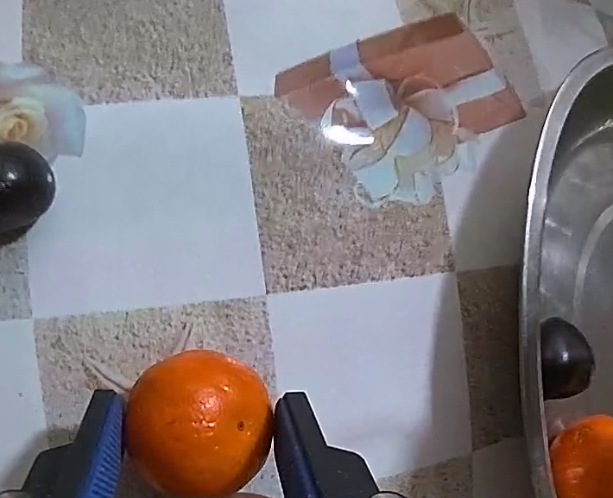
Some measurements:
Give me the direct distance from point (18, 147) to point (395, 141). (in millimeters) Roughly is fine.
118 millimeters
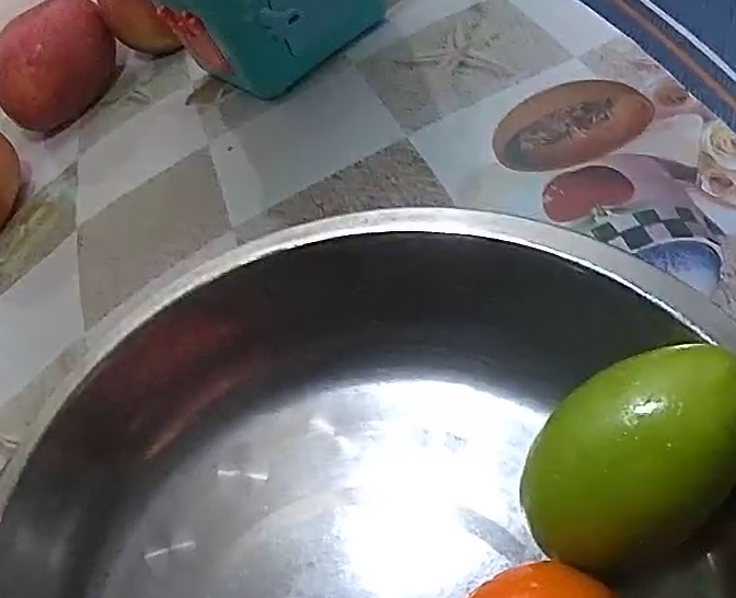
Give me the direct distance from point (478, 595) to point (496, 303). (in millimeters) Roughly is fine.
69 millimeters
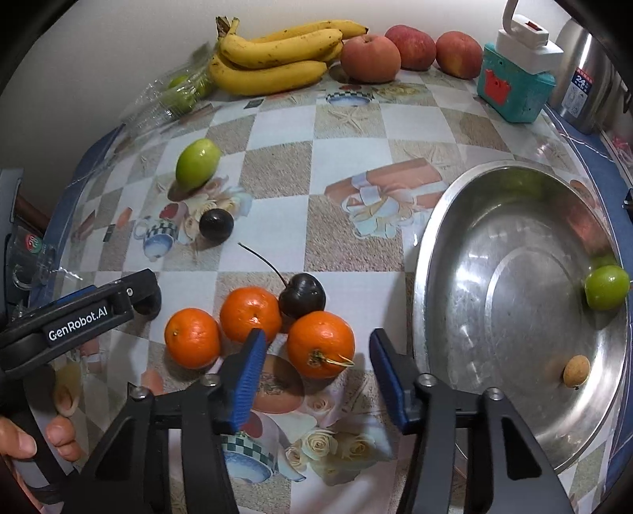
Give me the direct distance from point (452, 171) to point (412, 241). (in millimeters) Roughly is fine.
80 millimeters
